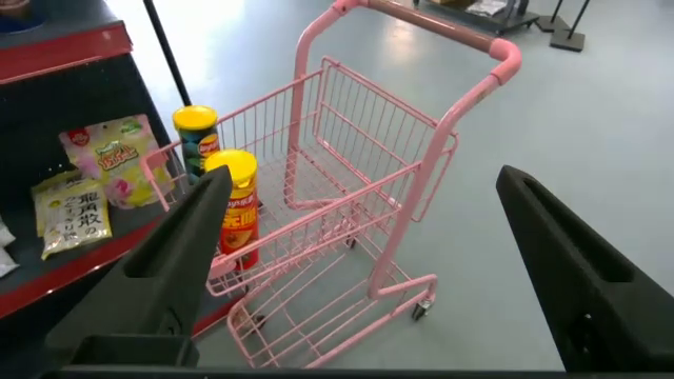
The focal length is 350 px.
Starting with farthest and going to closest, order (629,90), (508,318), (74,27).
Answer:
(629,90)
(508,318)
(74,27)

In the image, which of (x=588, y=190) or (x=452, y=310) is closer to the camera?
(x=452, y=310)

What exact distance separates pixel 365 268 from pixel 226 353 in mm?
529

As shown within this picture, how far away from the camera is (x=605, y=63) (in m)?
2.566

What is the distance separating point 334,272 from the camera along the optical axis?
1.244 metres

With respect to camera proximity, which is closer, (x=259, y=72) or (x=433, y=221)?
(x=433, y=221)

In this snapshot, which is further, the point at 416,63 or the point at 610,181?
the point at 416,63

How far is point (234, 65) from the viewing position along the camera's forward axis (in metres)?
2.417

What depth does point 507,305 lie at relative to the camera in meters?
1.226

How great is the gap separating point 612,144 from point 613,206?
1.696 ft

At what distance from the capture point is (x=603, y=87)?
7.551 feet

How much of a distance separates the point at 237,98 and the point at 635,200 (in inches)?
85.82

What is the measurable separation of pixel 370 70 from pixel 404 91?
32.6 cm

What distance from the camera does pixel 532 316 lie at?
1.200 m

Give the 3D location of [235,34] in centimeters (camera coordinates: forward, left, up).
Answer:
(268.7, 77.4, 121.5)

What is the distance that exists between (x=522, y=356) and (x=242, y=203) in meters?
1.088

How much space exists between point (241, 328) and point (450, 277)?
76.4 centimetres

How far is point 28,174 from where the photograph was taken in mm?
854

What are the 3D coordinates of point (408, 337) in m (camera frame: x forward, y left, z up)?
(1.149, -0.243, -0.490)

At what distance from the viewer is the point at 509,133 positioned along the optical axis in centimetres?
191.1

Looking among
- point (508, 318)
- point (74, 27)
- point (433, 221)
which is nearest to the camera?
point (74, 27)

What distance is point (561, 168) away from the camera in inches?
68.67

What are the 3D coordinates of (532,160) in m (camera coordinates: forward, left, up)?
(1.779, -1.018, 0.153)
